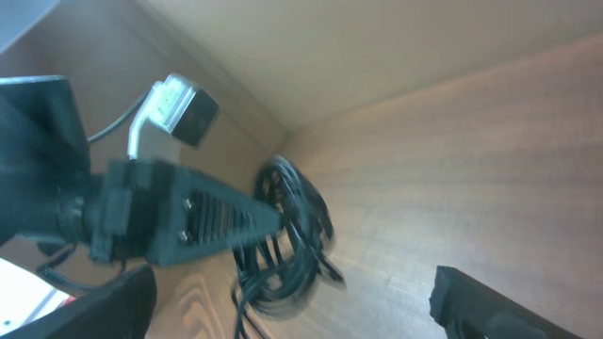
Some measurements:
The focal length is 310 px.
Operator: Estimate the distance from the camera to the spot at (323, 184). Answer in a sentence.
Robot: The camera sees the spot at (323, 184) at a depth of 64.6 centimetres.
Operator: Say how far the spot at (323, 184) is from the spot at (188, 227). Answer in a sentence.
Robot: In the real scene, the spot at (323, 184) and the spot at (188, 227) are separated by 46.4 centimetres, point to point.
Operator: What depth does the camera see the spot at (237, 126) at? Answer in a sentence.
Robot: The spot at (237, 126) appears at a camera distance of 102.6 centimetres.
Operator: Which is farther from the spot the photo was taken from, the spot at (361, 18) or the spot at (385, 302)? Answer in a sentence.
Robot: Of the spot at (361, 18) and the spot at (385, 302), the more distant from the viewpoint is the spot at (361, 18).
Operator: The spot at (315, 246) — depth? Answer in a sentence.
Robot: By my estimate, the spot at (315, 246) is 18.2 centimetres from the camera.
Operator: Camera-to-spot at (188, 227) range? Answer in a sentence.
Robot: The estimated depth of the spot at (188, 227) from the camera is 19.9 centimetres.
